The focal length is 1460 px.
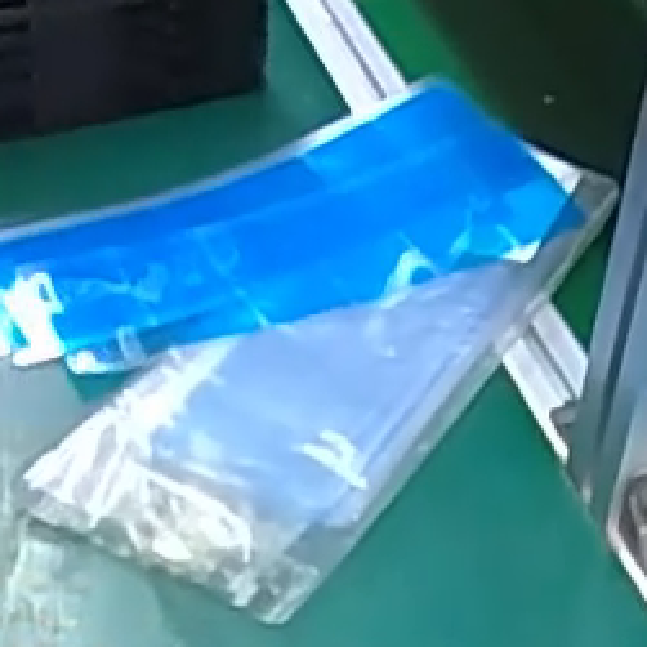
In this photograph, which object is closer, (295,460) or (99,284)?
(295,460)

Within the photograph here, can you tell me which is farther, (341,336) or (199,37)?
(199,37)

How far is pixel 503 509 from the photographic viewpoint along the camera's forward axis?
59.8 centimetres

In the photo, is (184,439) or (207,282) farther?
(207,282)

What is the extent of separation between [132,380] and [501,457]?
158 mm

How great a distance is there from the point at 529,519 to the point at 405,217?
0.18 meters

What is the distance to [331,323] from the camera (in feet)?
2.14

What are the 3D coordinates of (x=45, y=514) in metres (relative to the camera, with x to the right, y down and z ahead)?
(-0.105, 0.073, 0.566)

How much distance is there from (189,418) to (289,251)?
12.6 centimetres

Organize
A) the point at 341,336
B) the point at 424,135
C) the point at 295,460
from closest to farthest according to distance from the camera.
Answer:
1. the point at 295,460
2. the point at 341,336
3. the point at 424,135

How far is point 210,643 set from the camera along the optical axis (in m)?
0.53

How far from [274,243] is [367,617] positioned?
22.0 cm

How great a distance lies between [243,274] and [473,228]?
11.2cm

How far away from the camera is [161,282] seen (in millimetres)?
693

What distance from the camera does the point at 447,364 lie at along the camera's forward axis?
0.64m

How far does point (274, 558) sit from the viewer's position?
1.812ft

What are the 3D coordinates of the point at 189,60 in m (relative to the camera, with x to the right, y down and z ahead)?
(-0.071, -0.141, 0.805)

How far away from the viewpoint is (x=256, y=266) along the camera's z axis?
685mm

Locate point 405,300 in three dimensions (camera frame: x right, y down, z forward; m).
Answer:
(0.037, -0.010, 0.661)

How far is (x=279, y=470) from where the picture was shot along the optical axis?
57.6cm

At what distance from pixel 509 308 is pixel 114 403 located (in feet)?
0.61

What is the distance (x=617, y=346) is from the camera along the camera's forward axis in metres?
0.54

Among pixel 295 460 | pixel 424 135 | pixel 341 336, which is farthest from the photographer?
pixel 424 135
